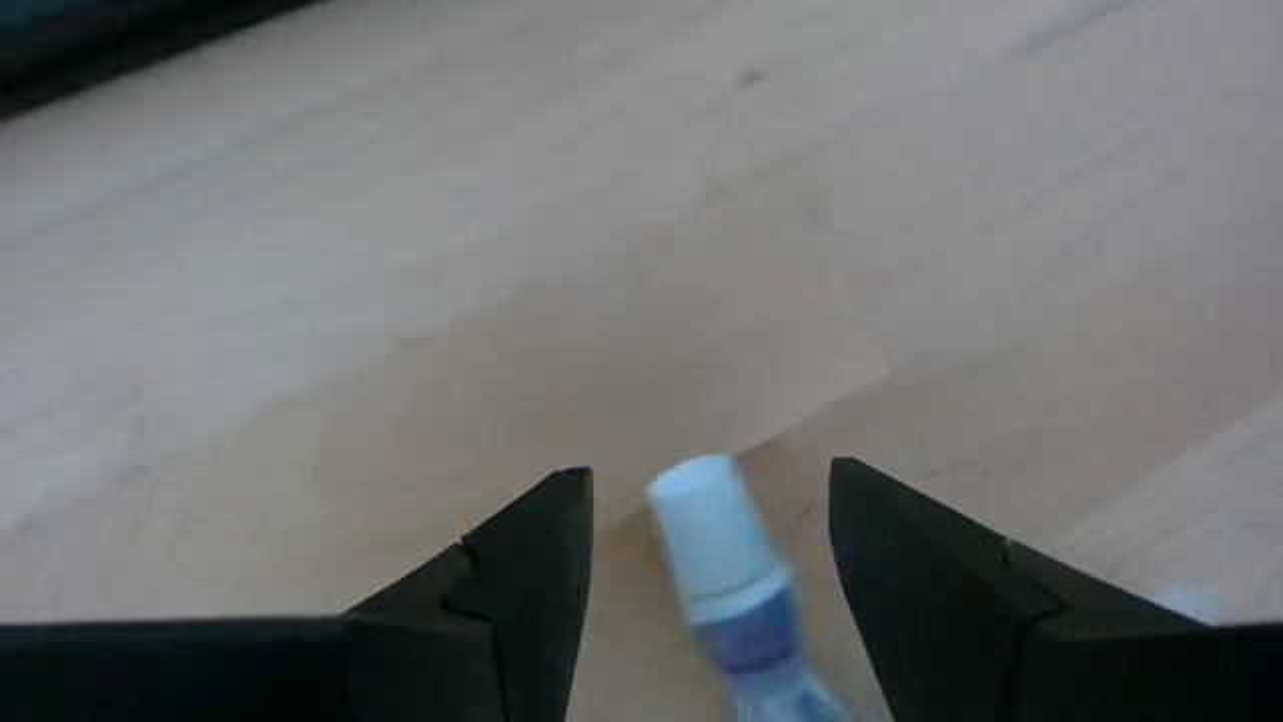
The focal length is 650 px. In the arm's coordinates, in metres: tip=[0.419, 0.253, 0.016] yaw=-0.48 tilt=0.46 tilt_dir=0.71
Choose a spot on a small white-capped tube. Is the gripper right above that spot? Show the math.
Small white-capped tube: at (712, 552)
Going straight down, the gripper lands at: (694, 476)
Error right in the picture ≈ 0.002 m
Error up in the picture ≈ -0.012 m
Picture right, in the arm's axes = (cos(yaw), sin(yaw)) = (cos(-0.48), sin(-0.48)) = (0.887, -0.462)
Picture up, in the arm's axes = (-sin(yaw), cos(yaw)) = (0.462, 0.887)
Move = error right * picture right + error up * picture up = 0.002 * (0.887, -0.462) + (-0.012) * (0.462, 0.887) = (-0.004, -0.012) m
New position = tip + move = (0.419, 0.253) + (-0.004, -0.012) = (0.415, 0.241) m
Distance to move = sqrt((-0.004)^2 + (-0.012)^2) = 0.013 m
Lined up (within 0.02 m)? 0.013 < 0.02, so yes
